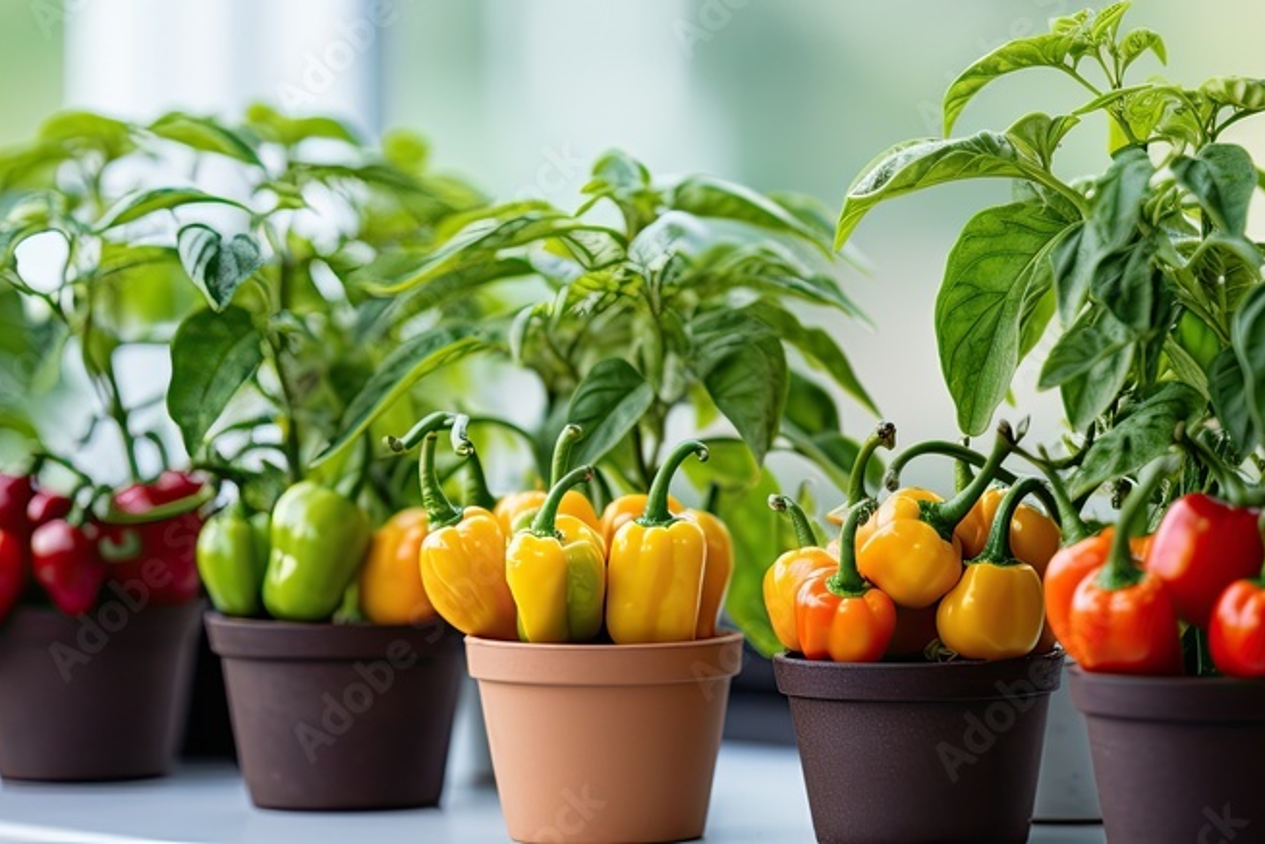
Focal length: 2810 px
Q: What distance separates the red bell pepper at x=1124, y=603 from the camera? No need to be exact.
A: 3 feet
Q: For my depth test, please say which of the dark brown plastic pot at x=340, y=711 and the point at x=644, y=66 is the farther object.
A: the point at x=644, y=66
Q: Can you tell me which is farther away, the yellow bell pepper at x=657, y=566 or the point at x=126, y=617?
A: the point at x=126, y=617
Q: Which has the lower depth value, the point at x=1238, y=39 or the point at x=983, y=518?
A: the point at x=983, y=518
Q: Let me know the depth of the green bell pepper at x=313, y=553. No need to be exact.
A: 4 feet
